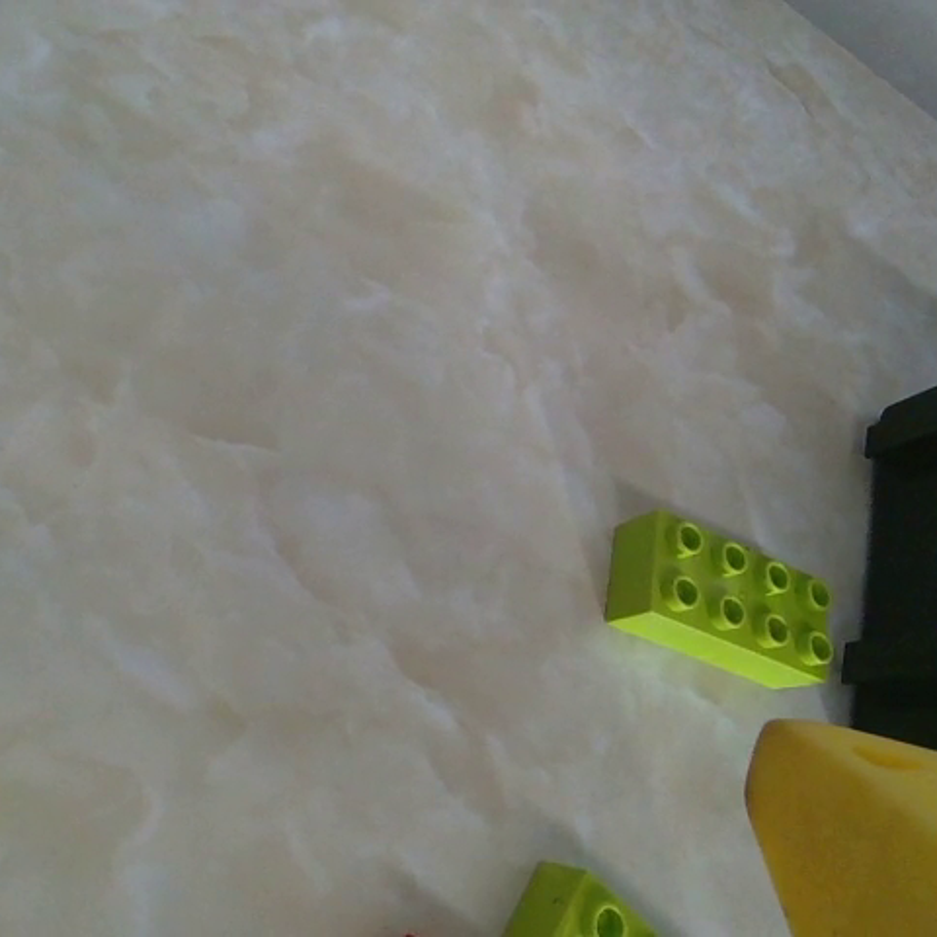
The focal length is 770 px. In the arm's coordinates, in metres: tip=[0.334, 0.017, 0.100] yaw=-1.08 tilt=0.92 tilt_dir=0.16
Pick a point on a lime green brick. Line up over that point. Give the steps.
Lime green brick: pixel (699, 594)
Going straight down, the gripper lands at: (204, 771)
Error right in the picture ≈ 0.124 m
Error up in the picture ≈ 0.046 m
Picture right, in the arm's axes = (cos(yaw), sin(yaw)) = (cos(-1.08), sin(-1.08)) = (0.471, -0.882)
Picture up, in the arm's axes = (-sin(yaw), cos(yaw)) = (0.882, 0.471)
Move = error right × picture right + error up × picture up = 0.124 × (0.471, -0.882) + 0.046 × (0.882, 0.471) = (0.099, -0.088) m
Target = tip + move = (0.334, 0.017) + (0.099, -0.088) = (0.433, -0.071) m
Length of the move = √(0.099² + (-0.088)²) = 0.132 m
Lined up before moving (within 0.02 m)? 0.132 ≥ 0.02, so no
